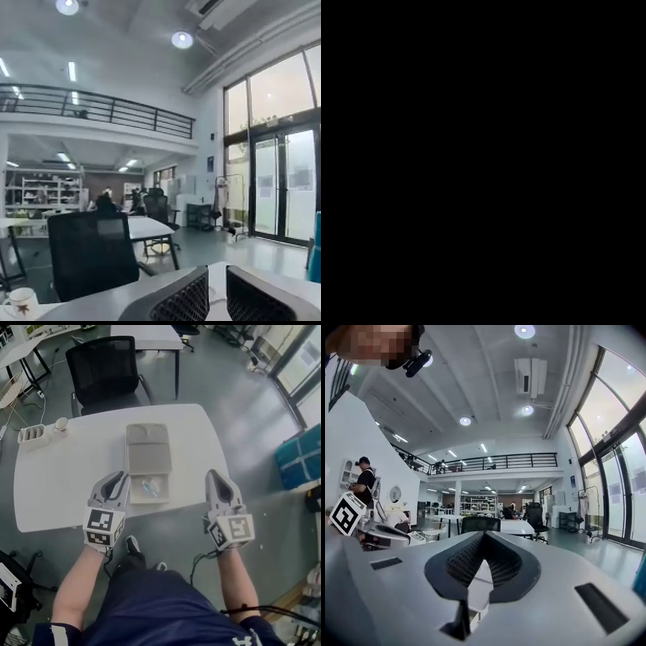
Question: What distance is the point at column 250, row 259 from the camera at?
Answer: 1.87 m

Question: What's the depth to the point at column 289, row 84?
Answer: 2.61 m

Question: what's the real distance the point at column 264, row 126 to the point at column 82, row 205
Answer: 4.68 m

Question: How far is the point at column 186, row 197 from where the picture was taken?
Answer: 4.72 m

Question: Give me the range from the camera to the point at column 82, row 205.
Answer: 3.85 m

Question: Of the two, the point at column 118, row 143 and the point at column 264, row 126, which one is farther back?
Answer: The point at column 118, row 143

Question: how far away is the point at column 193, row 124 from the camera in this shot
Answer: 5.41 m

